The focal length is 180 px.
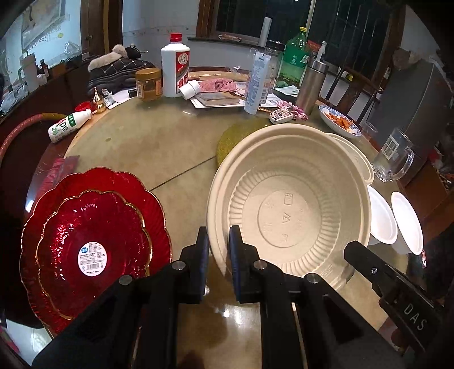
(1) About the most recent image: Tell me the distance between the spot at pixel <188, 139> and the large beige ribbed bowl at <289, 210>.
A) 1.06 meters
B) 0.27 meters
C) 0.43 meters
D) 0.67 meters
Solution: B
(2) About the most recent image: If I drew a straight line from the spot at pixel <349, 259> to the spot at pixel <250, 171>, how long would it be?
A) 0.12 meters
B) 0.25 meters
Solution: A
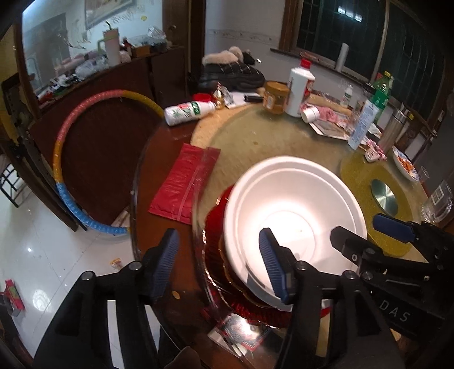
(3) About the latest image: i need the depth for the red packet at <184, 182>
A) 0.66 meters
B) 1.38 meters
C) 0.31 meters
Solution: C
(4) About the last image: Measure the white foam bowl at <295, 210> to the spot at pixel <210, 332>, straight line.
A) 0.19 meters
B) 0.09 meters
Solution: A
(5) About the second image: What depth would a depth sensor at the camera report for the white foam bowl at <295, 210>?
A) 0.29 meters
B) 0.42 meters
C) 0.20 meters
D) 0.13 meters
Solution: C
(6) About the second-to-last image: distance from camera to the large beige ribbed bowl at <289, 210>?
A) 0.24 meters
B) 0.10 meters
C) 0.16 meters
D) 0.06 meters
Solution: C
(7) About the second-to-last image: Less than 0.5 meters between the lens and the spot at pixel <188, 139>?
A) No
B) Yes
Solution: B
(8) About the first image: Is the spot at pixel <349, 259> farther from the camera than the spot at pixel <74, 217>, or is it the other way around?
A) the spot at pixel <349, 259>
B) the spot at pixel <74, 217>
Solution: B
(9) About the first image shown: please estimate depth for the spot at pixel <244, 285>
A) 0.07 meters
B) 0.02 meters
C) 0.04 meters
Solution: A
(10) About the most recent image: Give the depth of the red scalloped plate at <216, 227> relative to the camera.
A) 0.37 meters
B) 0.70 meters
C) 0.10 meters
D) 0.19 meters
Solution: D
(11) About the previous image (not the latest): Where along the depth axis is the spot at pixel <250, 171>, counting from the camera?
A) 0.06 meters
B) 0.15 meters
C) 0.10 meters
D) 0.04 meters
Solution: B
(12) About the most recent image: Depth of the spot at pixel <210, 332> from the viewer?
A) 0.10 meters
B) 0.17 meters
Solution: B
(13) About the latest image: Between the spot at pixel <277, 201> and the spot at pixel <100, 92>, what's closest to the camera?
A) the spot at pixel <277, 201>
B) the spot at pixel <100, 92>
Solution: A
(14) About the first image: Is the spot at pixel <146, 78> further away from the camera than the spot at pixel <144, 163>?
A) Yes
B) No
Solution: A
